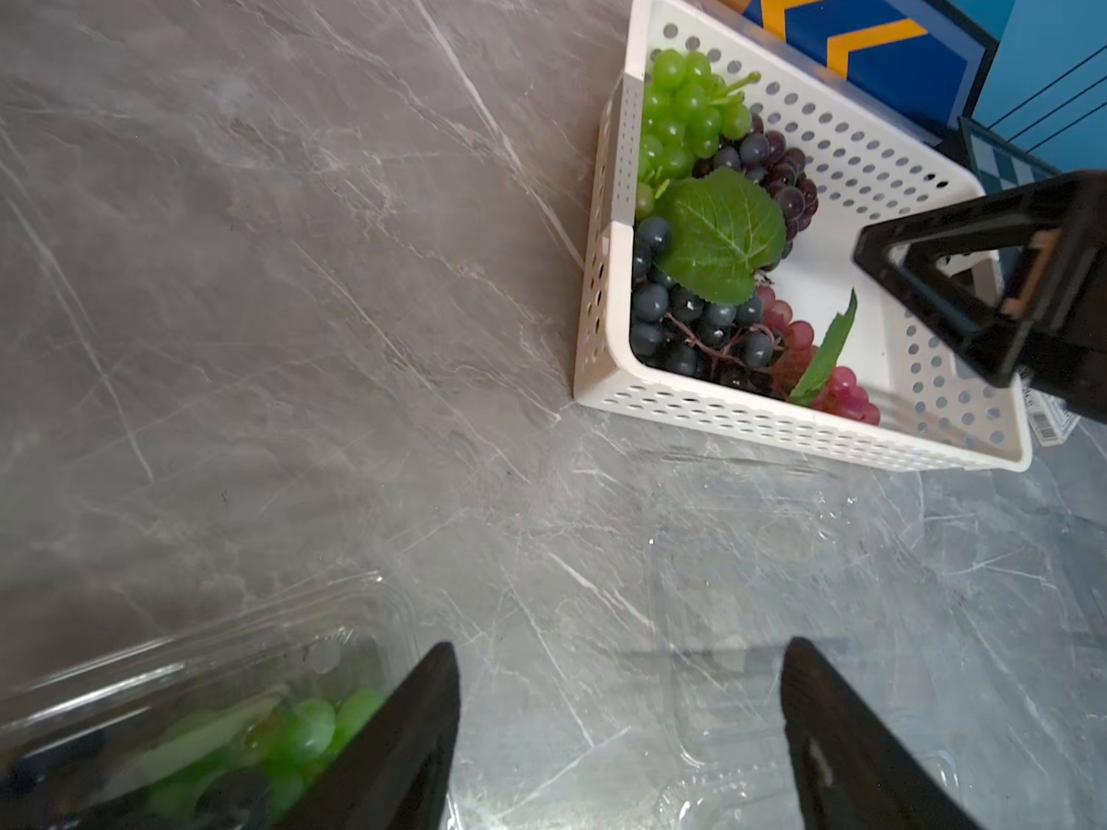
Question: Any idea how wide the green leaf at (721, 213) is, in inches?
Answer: The green leaf at (721, 213) is approximately 2.5 in in width.

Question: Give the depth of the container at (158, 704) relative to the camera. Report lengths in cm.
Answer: Relative to the camera, the container at (158, 704) sits at a depth of 17.7 cm.

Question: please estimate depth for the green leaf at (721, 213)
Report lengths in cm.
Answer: The depth of the green leaf at (721, 213) is 26.6 cm.

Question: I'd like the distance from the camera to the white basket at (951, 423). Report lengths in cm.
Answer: Relative to the camera, the white basket at (951, 423) sits at a depth of 34.9 cm.

